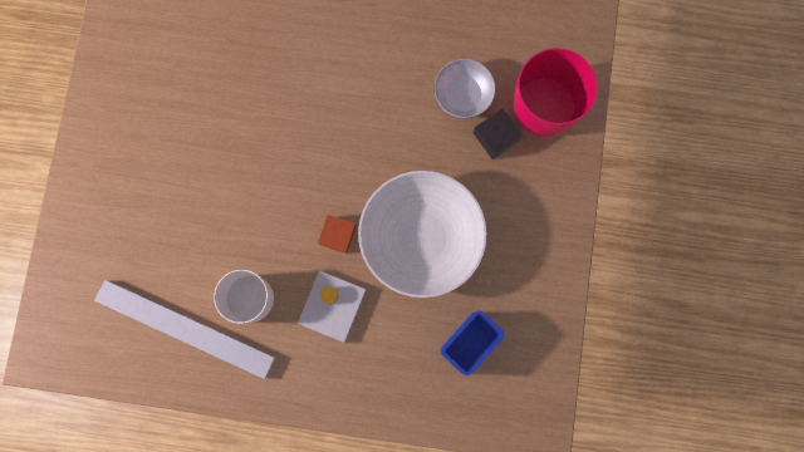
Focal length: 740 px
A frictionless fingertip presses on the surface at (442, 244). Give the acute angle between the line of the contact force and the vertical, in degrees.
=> 1 degree.
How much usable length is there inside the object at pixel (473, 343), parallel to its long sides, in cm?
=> 6.7 cm.
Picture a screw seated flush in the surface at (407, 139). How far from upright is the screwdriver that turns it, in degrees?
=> 0 degrees.
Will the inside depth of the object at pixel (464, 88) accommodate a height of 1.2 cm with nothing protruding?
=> Yes.
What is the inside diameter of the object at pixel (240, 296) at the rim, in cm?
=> 6.5 cm.
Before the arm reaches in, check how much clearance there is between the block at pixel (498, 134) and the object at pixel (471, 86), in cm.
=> 1.1 cm.
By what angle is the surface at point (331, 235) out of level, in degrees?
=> 0 degrees.
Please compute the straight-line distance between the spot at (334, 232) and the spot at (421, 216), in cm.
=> 12.1 cm.
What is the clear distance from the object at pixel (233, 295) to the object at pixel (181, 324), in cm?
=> 2.4 cm.
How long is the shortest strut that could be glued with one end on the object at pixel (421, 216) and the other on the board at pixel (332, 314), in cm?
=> 3.2 cm.
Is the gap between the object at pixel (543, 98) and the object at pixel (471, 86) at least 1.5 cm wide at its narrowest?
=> Yes.
